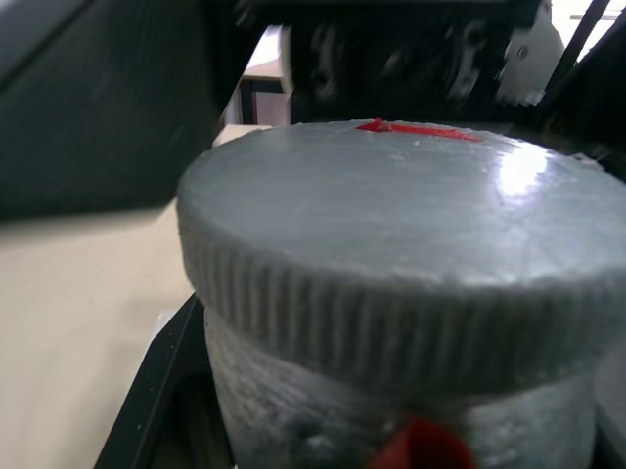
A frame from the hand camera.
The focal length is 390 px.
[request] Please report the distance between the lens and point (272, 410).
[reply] 2.5 in
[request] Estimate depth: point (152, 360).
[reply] 2.6 in
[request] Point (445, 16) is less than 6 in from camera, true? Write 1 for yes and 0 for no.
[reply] 1
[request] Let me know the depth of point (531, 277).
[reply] 1.9 in
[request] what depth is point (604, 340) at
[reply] 2.1 in
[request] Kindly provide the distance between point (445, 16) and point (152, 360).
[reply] 3.9 in
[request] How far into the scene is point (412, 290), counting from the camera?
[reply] 1.9 in
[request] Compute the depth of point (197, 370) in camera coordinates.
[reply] 2.6 in
